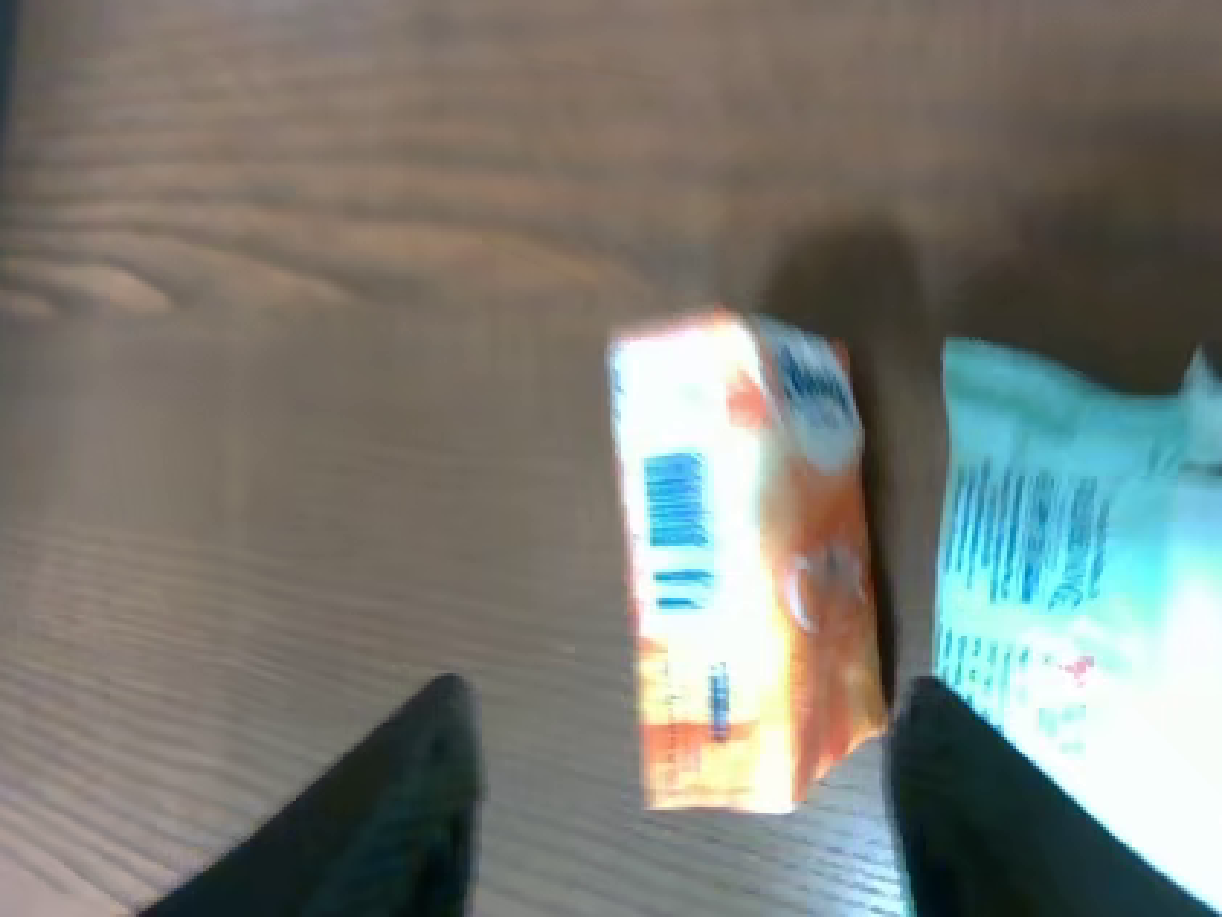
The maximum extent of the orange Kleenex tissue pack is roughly 2.8 inches.
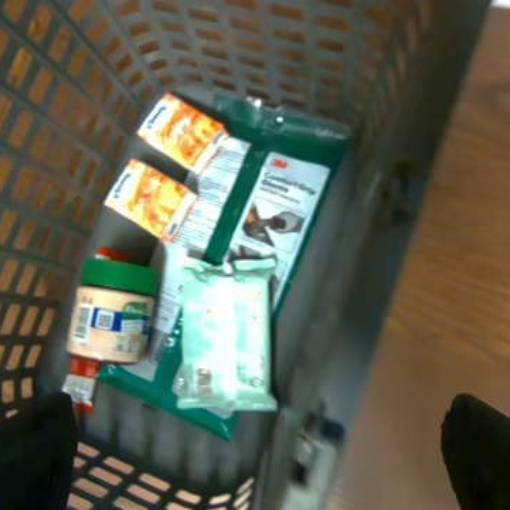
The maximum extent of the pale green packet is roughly 4.9 inches.
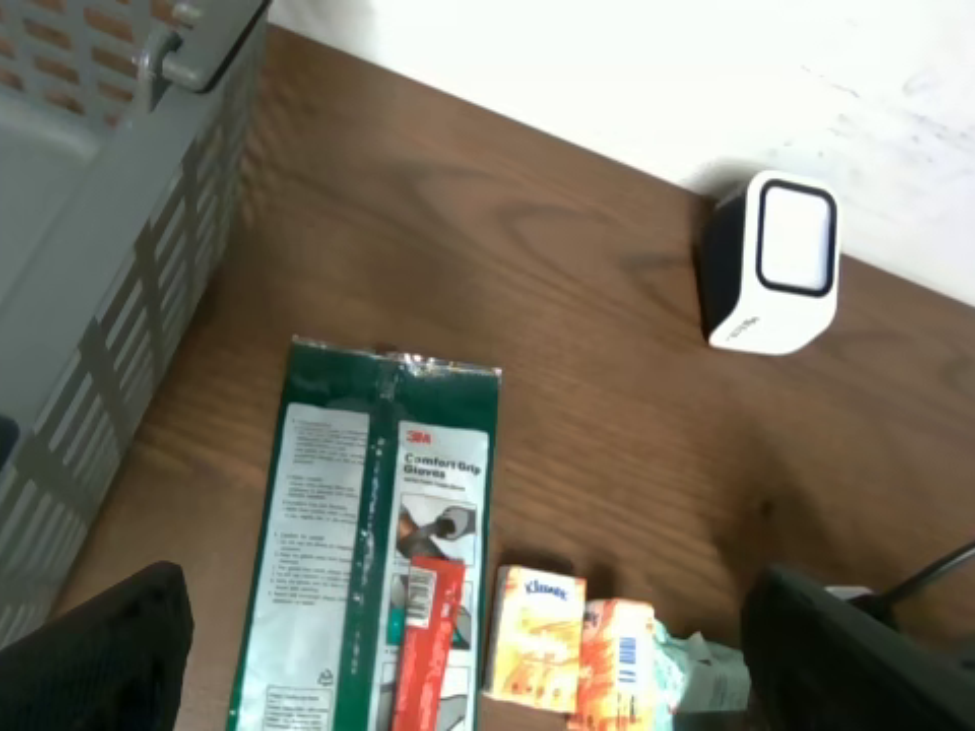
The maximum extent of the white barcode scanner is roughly 5.6 inches.
